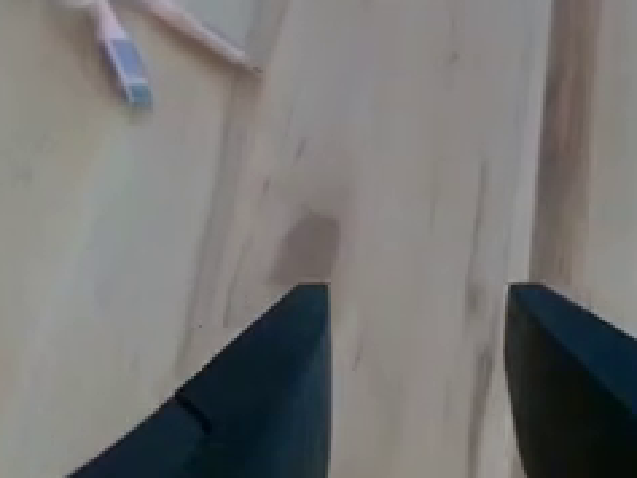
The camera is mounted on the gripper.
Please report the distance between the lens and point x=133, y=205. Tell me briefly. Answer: Point x=133, y=205 is at a depth of 25.0 centimeters.
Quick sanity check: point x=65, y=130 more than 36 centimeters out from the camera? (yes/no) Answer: no
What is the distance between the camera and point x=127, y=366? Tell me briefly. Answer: From where the picture was taken, point x=127, y=366 is about 23.5 centimeters away.
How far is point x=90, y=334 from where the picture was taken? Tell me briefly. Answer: The distance from the camera to point x=90, y=334 is 23.6 centimeters.
